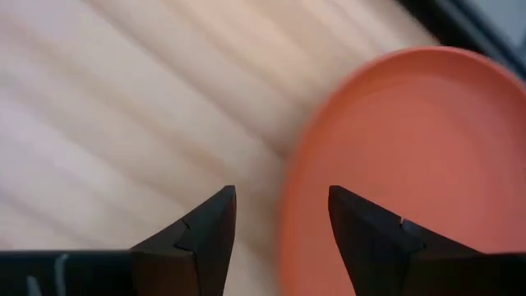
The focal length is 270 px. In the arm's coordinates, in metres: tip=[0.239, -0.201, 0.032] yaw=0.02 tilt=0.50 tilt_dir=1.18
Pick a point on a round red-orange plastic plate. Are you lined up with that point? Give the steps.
Round red-orange plastic plate: at (411, 140)
Spot straight below the gripper: (261, 189)
Error right in the picture ≈ 0.097 m
Error up in the picture ≈ 0.030 m
Picture right, in the arm's axes = (cos(yaw), sin(yaw)) = (cos(0.02), sin(0.02)) = (1.000, 0.020)
Picture up, in the arm's axes = (-sin(yaw), cos(yaw)) = (-0.020, 1.000)
Move = error right · picture right + error up · picture up = 0.097 · (1.000, 0.020) + 0.030 · (-0.020, 1.000) = (0.096, 0.032) m
New position = tip + move = (0.239, -0.201) + (0.096, 0.032) = (0.335, -0.169) m
Length of the move = √(0.096² + 0.032²) = 0.101 m
Lined up (within 0.02 m)? 0.101 ≥ 0.02, so no
